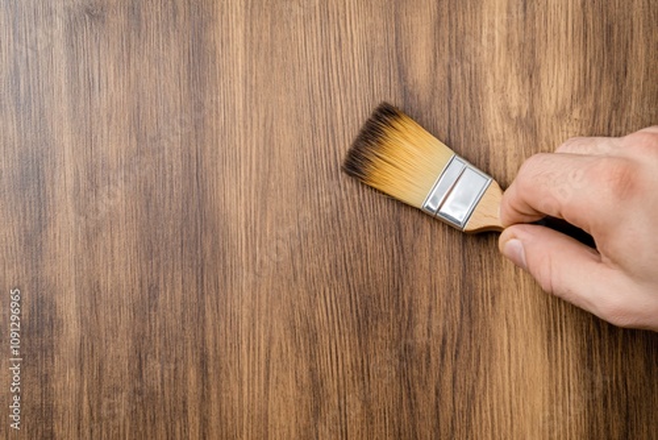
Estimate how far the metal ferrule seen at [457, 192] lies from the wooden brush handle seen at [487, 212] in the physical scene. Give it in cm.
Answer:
~2.1 cm
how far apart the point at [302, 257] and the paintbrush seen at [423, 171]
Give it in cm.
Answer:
~8.9 cm
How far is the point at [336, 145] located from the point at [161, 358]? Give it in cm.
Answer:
~16.6 cm
